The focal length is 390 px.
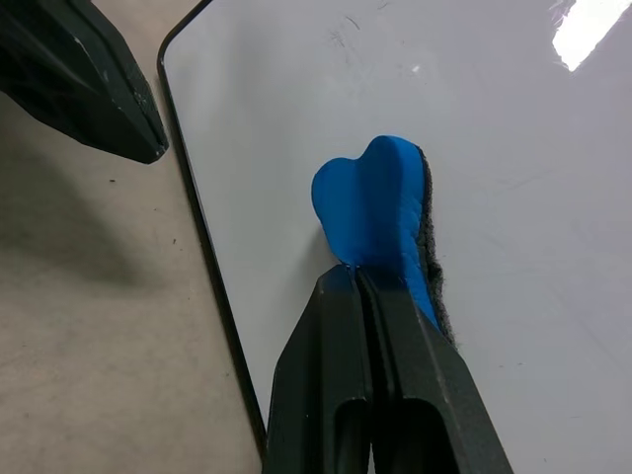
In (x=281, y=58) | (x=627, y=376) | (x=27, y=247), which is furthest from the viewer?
(x=281, y=58)

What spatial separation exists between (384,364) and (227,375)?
90 mm

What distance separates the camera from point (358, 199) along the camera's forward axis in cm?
10.2

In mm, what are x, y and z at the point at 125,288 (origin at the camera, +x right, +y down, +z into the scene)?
(-62, 18, 130)

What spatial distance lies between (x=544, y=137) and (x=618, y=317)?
0.149 ft

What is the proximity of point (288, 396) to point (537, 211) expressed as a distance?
2.99 inches

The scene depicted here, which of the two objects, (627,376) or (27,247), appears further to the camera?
(27,247)

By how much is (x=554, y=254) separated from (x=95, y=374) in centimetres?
12.7

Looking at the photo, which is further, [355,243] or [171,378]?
[171,378]

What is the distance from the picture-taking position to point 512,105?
0.336ft

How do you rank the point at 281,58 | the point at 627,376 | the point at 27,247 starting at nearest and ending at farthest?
the point at 627,376 < the point at 27,247 < the point at 281,58

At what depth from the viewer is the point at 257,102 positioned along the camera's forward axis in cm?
15.1

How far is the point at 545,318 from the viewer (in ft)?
0.301

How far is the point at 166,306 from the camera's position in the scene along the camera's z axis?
136mm

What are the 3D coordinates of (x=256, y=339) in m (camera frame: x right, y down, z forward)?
(-0.019, 0.036, 0.138)

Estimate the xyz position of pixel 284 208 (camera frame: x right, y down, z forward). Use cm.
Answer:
(-0.9, -1.0, 13.7)

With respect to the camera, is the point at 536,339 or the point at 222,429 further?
the point at 222,429

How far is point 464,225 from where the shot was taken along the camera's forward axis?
0.341ft

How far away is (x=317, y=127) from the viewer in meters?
0.135

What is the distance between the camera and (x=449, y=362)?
6.4 cm

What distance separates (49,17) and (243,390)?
0.403 feet

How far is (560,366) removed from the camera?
89 millimetres

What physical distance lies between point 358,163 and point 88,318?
9.3 cm
